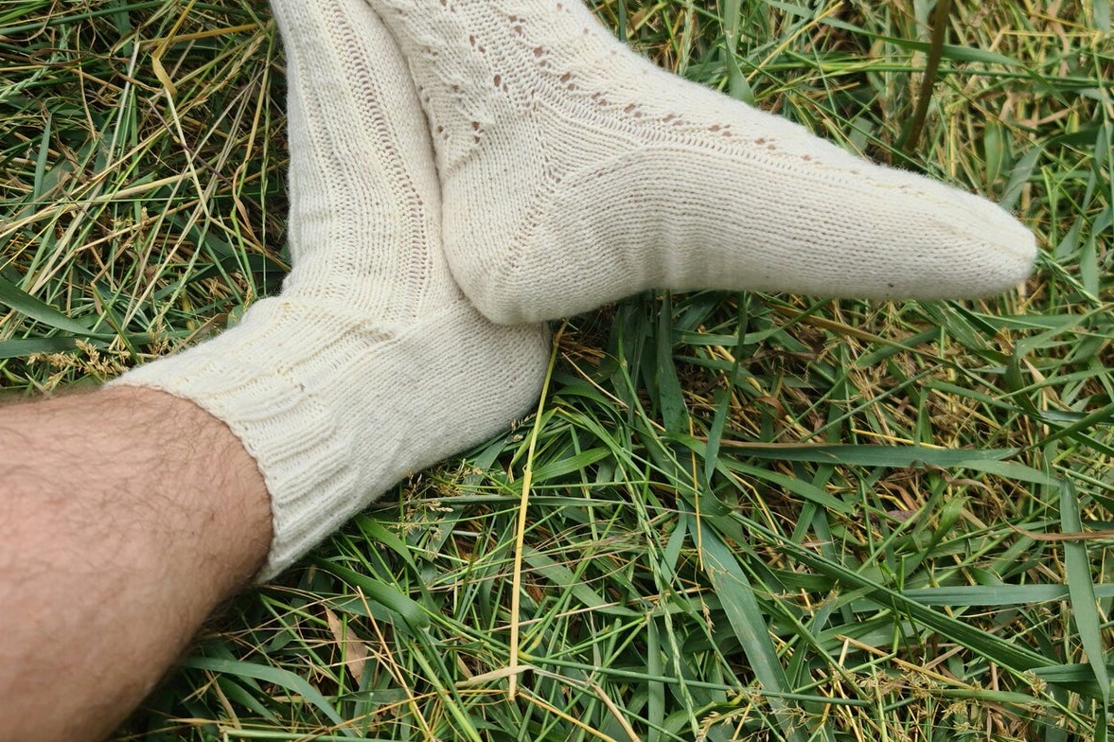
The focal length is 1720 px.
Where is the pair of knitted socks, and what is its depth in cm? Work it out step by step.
Location: (503, 191)
Edge pixels: (127, 377), (1002, 212)
Size in pixels = √((1002 − 127)² + (377 − 212)²) = 890 px
Real size ≈ 39.2 cm
Distance = focal length × real size ÷ size in pixels = 1720 × 39.2 ÷ 890 = 75.8 cm
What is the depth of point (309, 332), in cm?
72.5
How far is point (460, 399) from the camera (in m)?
0.75
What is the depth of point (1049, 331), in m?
0.81
